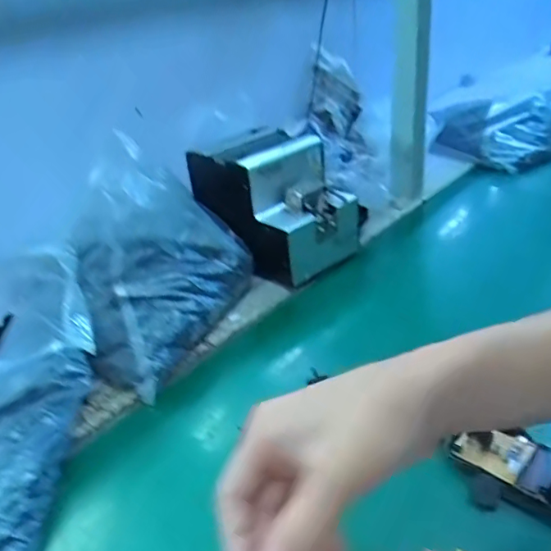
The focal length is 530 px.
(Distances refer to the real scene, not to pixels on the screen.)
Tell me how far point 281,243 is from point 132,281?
0.172m

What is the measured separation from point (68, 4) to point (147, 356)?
0.813m

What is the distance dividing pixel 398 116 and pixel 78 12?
64.3cm

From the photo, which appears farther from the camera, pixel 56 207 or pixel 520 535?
pixel 56 207

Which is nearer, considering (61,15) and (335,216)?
(335,216)

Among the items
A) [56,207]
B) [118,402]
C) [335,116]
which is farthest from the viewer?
[56,207]

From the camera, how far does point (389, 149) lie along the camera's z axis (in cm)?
84.5

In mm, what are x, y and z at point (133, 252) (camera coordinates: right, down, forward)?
(-147, -23, 549)

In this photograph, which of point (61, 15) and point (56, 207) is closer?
point (61, 15)

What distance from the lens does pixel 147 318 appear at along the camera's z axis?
0.515m

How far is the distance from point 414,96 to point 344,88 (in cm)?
27.6

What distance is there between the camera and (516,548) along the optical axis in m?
0.362

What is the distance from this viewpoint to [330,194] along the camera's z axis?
0.645 m

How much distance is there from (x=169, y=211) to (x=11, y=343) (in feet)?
0.669

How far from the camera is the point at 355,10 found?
3.434 feet

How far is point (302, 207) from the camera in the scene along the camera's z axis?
0.626 meters

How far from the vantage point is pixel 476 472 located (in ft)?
1.240

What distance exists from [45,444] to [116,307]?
0.154m

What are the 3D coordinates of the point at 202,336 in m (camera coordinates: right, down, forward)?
(-0.078, 0.065, 0.563)

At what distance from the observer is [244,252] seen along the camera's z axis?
2.042 feet

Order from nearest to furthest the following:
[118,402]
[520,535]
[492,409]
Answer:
1. [492,409]
2. [520,535]
3. [118,402]

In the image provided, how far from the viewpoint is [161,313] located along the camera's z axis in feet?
1.728

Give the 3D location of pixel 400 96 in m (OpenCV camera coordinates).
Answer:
(0.187, -0.268, 0.797)
